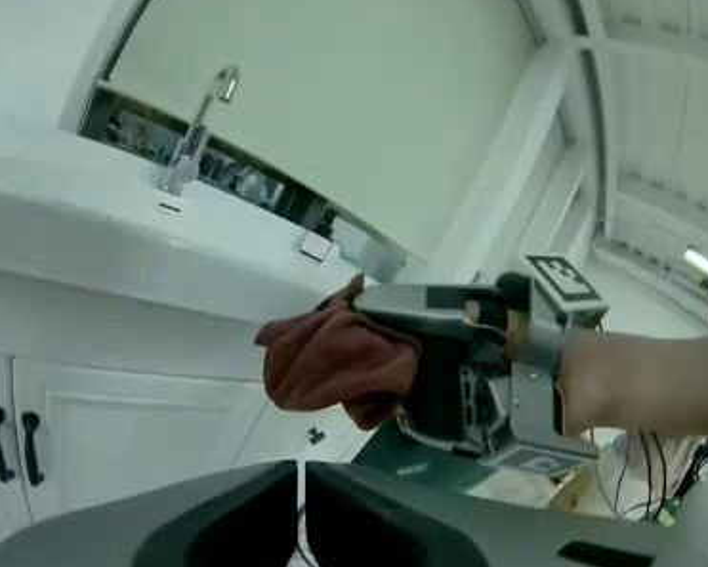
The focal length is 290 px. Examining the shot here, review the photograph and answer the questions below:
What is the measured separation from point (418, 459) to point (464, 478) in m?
0.177

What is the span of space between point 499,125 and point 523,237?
107.8 cm

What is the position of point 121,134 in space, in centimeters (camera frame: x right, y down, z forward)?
(-58.8, -42.4, 58.1)

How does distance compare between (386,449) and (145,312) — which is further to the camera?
(386,449)

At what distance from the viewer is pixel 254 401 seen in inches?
13.05

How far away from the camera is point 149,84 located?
538 mm

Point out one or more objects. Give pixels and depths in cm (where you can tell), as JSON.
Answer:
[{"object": "large mirror", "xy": [329, 48]}, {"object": "cloth", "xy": [325, 363], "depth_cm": 17.8}, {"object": "faucet", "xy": [203, 130], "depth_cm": 45.7}]

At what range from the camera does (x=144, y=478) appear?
0.265 meters

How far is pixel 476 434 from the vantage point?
0.600ft

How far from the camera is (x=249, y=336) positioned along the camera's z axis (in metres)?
0.286

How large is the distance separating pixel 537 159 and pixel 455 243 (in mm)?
1100

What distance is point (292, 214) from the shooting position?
1045mm

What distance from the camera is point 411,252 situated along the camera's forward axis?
143.2 cm

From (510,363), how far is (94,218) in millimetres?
268

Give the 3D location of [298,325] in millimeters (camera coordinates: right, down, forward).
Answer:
(-37, 29, 193)

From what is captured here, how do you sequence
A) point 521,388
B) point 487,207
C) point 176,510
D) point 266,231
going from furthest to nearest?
point 487,207, point 266,231, point 521,388, point 176,510

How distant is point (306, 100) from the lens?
2.656 feet

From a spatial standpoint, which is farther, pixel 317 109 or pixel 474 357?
pixel 317 109
